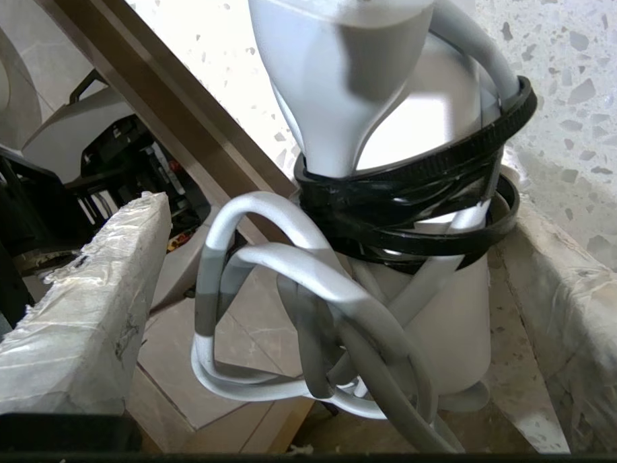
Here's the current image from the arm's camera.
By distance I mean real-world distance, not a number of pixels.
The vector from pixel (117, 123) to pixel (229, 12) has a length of 0.89 m.
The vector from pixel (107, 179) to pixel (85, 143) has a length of 0.12 m.
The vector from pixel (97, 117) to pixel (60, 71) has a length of 0.48 m.
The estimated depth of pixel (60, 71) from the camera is 1.24 m.
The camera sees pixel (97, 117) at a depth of 0.91 m.
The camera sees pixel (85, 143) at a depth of 0.94 m.
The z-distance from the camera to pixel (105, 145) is 0.93 m.
